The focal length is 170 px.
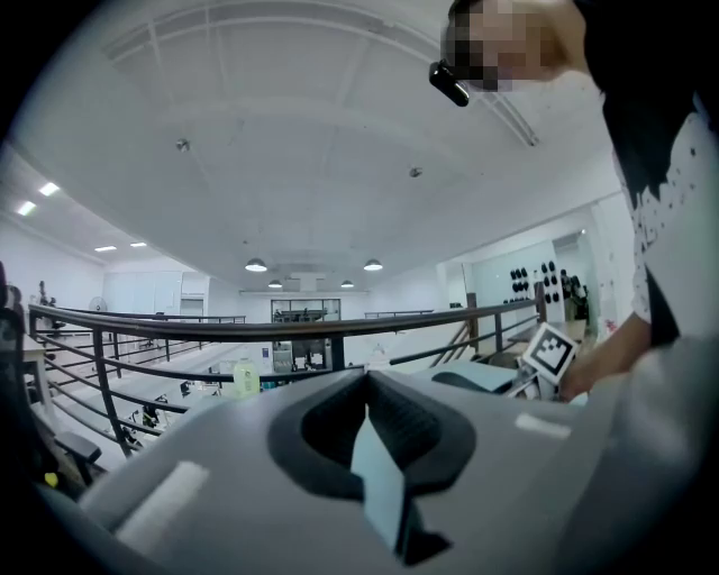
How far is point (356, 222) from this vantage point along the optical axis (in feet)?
15.102

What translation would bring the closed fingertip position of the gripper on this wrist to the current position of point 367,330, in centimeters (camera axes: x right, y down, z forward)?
(1.0, 15.9, 70.0)

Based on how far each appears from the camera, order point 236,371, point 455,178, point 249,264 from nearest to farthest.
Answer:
point 236,371, point 455,178, point 249,264

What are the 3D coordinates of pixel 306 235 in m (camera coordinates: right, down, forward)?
(-1.817, -1.636, 5.022)

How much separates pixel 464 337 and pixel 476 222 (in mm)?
2460

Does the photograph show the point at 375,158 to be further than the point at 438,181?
No

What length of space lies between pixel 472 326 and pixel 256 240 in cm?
638.8

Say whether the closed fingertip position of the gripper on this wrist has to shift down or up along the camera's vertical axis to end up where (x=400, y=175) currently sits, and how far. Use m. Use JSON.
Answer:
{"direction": "up", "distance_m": 2.284}

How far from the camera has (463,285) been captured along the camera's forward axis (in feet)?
16.166

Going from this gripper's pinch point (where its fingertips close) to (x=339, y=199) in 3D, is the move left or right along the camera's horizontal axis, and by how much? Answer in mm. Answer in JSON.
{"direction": "left", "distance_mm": 569}

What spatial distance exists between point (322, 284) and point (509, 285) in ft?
22.284

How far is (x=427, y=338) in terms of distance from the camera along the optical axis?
2923 mm

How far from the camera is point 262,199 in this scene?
127.44 inches

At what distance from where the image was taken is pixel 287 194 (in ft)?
10.721

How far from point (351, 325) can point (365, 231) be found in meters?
4.745

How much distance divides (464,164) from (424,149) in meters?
0.919

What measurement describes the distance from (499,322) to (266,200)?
4.613 m

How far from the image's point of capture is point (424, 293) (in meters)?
5.139

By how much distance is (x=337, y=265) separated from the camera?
301.23 inches

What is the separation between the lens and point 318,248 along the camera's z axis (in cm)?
596.0

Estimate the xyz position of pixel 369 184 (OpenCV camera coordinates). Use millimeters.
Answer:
(102, -2154, 3225)

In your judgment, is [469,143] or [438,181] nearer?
[469,143]

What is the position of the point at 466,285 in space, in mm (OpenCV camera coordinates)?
(3210, -48, 4830)

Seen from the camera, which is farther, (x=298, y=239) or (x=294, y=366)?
(x=294, y=366)

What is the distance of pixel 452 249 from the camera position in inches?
148.38

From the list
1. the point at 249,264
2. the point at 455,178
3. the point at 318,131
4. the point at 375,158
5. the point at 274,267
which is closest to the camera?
the point at 318,131

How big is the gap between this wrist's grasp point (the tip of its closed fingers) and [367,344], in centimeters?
806.1
